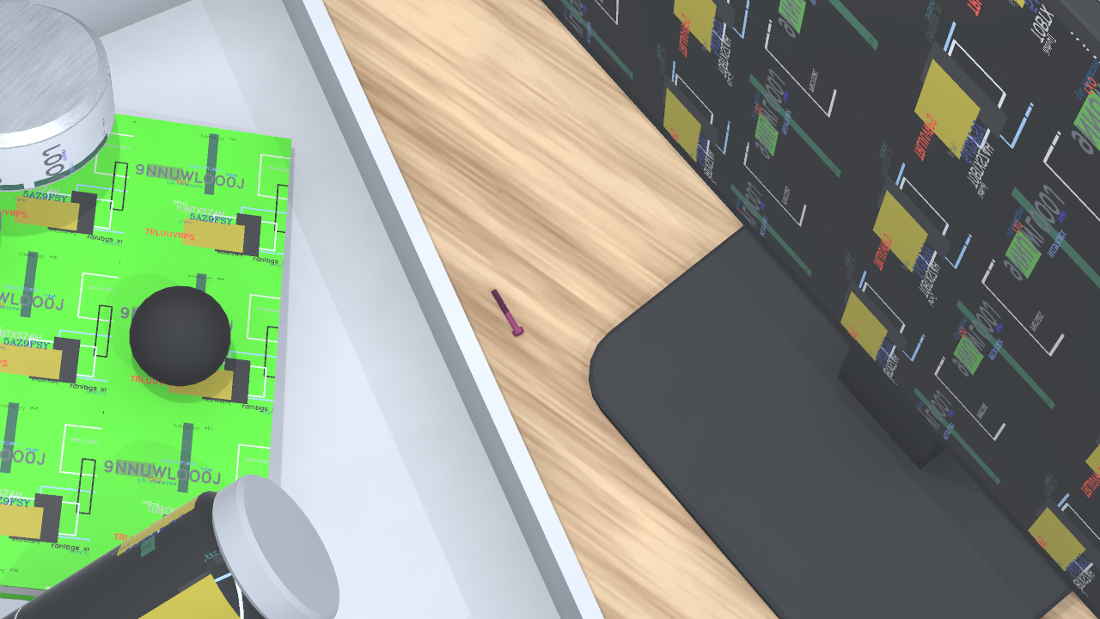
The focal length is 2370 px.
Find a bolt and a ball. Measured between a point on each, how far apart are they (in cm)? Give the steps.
Bolt: at (507, 314), depth ≈ 108.4 cm
Ball: at (180, 335), depth ≈ 99.1 cm
Gap across the image ≈ 13.5 cm
Depth gap = 108.4 - 99.1 = 9.3 cm
Total distance = sqrt(gap across the image^2 + depth gap^2) = sqrt(13.5^2 + 9.3^2) = 16.4 cm
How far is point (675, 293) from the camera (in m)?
1.080
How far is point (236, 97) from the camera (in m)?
1.119
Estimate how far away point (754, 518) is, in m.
1.047
